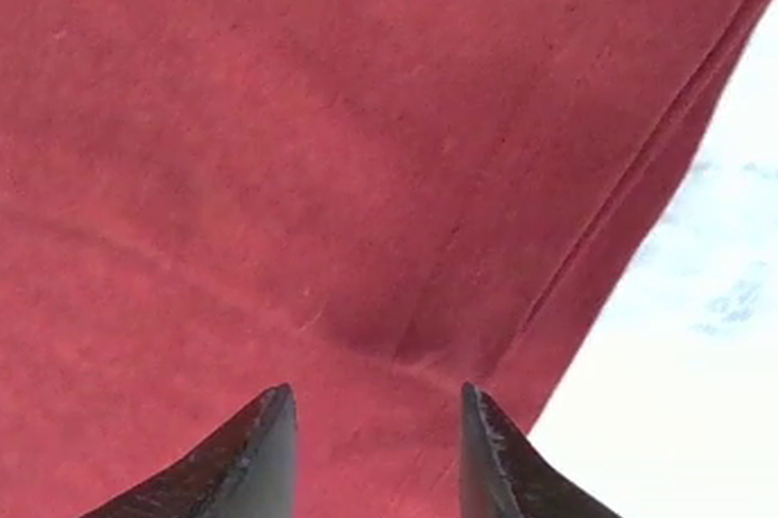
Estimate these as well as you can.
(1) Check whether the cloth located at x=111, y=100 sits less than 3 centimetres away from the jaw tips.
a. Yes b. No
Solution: b
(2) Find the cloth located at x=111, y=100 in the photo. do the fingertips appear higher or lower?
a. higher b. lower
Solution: b
